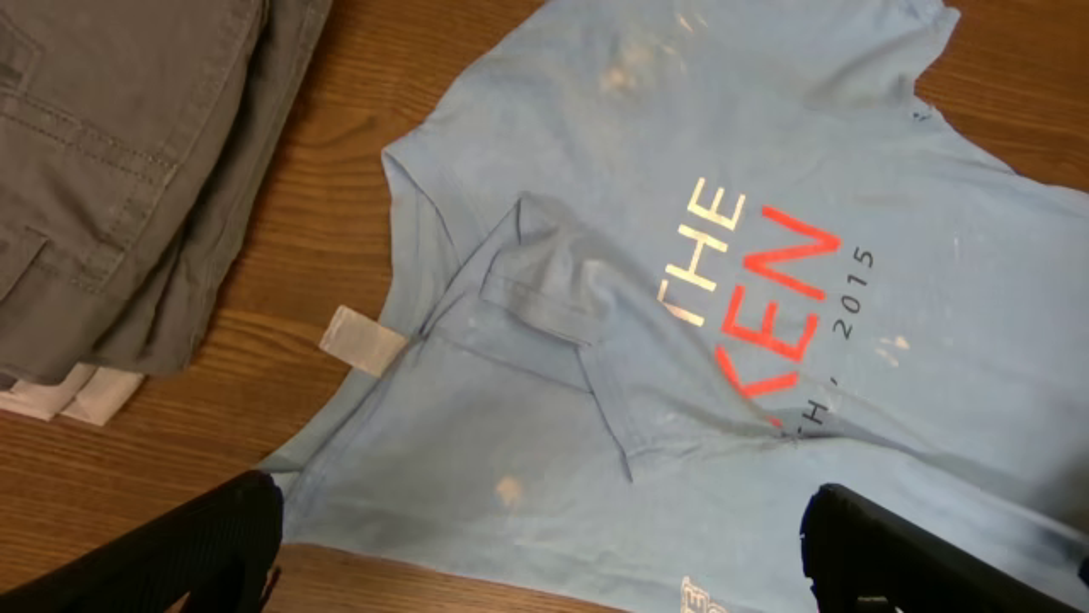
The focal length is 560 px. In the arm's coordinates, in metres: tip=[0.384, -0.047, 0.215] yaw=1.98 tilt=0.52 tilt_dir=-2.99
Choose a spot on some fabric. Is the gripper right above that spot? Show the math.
Fabric: at (724, 263)
Going straight down, the gripper lands at: (487, 385)
Gap right in the picture ~ 0.142 m
Gap up in the picture ~ 0.073 m
Picture right, in the arm's axes = (cos(yaw), sin(yaw)) = (cos(1.98), sin(1.98)) = (-0.398, 0.917)
Picture up, in the arm's axes = (-sin(yaw), cos(yaw)) = (-0.917, -0.398)
Move = gap right * picture right + gap up * picture up = 0.142 * (-0.398, 0.917) + 0.073 * (-0.917, -0.398) = (-0.123, 0.101) m
Goal = tip + move = (0.384, -0.047) + (-0.123, 0.101) = (0.261, 0.054) m
Distance to move = sqrt((-0.123)**2 + 0.101**2) = 0.159 m
Lined up (within 0.02 m)? 0.159 >= 0.02, so no
